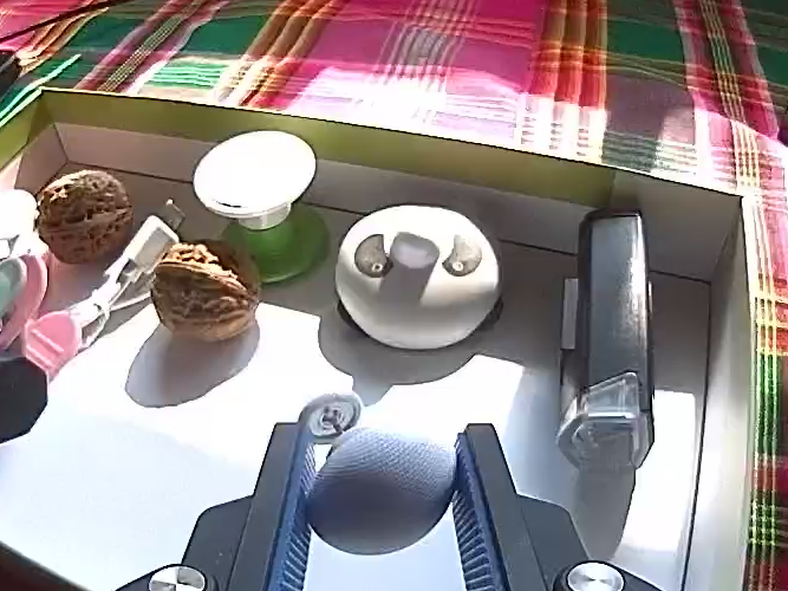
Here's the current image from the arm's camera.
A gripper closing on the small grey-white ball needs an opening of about 20 millimetres.
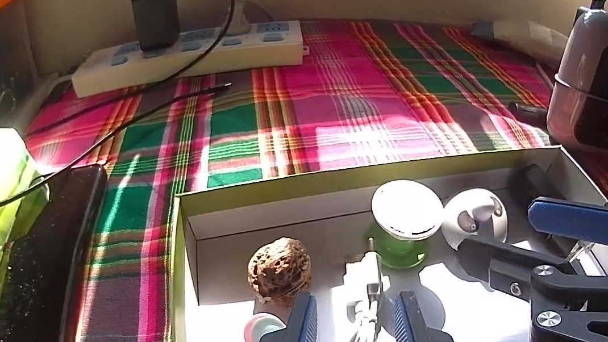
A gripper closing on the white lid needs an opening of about 34 millimetres.
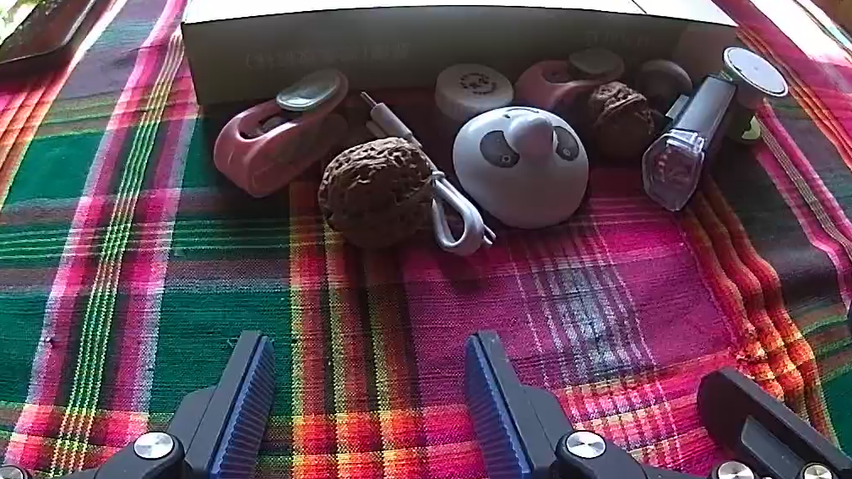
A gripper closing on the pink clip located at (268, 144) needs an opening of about 25 millimetres.
